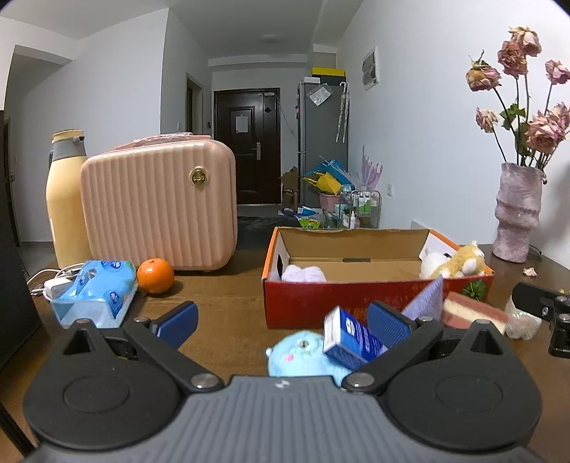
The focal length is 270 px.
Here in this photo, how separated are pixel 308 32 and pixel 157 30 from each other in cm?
200.2

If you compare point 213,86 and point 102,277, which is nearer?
point 102,277

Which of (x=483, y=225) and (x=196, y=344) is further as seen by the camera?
(x=483, y=225)

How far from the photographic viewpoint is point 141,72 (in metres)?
2.089

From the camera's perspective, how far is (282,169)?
184.48 inches

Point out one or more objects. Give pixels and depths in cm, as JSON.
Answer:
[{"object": "purple cloth", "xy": [426, 297], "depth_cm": 19.0}, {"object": "blue tissue pack", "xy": [96, 292], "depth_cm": 28.4}, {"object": "small blue carton", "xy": [347, 337], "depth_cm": 22.2}, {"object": "pink suitcase", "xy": [157, 203], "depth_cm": 42.0}, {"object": "light blue plush", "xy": [303, 356], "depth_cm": 22.8}, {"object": "cream bottle", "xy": [66, 199], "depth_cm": 41.6}]

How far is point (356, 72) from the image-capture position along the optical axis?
2.289 m

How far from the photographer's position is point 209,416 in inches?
1.81

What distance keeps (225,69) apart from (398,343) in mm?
5060

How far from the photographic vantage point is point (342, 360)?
218mm

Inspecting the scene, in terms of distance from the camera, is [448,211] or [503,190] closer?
[503,190]

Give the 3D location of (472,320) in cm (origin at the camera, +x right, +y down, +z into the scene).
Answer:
(16.8, 7.3, 18.6)

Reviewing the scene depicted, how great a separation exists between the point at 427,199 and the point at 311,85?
2088 millimetres

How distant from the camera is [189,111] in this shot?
11.175 ft

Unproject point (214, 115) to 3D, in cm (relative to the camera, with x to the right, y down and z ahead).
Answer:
(-123.2, -219.1, 430.5)

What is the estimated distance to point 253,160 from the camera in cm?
460.1

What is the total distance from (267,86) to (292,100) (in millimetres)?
517

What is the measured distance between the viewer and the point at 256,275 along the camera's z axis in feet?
1.575
